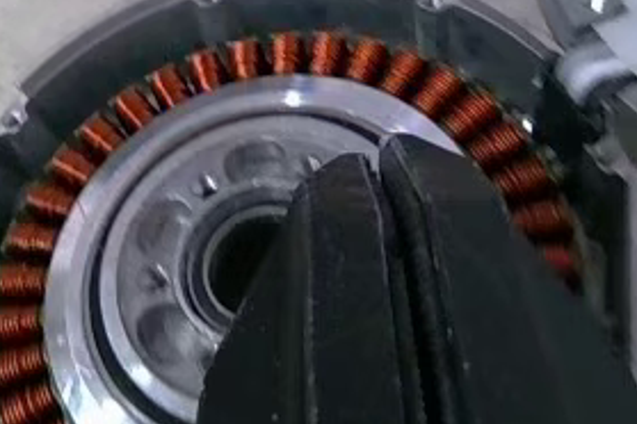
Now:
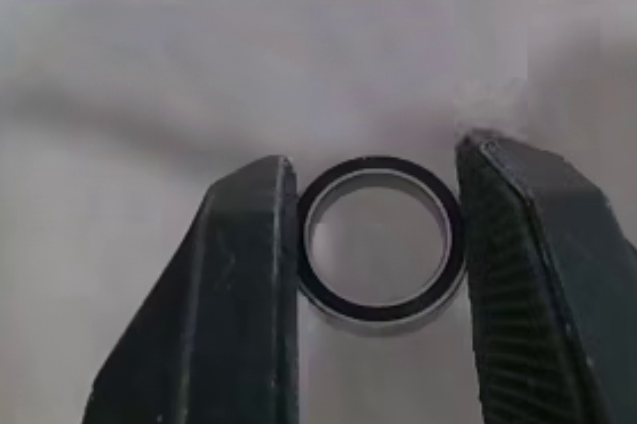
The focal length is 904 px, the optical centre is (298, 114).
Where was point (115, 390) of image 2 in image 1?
on the gripper
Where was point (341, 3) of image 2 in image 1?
out of view
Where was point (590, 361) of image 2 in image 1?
on the gripper
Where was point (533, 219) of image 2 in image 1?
on the gripper
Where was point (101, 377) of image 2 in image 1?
on the gripper
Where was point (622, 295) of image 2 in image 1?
on the gripper
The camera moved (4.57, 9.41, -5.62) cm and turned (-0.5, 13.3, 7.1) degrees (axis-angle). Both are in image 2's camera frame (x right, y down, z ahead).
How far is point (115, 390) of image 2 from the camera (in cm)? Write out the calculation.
In image 1: it moves with the camera, so can't triangulate
Depth by eye ≈ 6.7 cm
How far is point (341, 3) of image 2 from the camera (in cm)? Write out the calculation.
In image 1: out of view, so can't triangulate
Depth by eye ≈ 15.5 cm
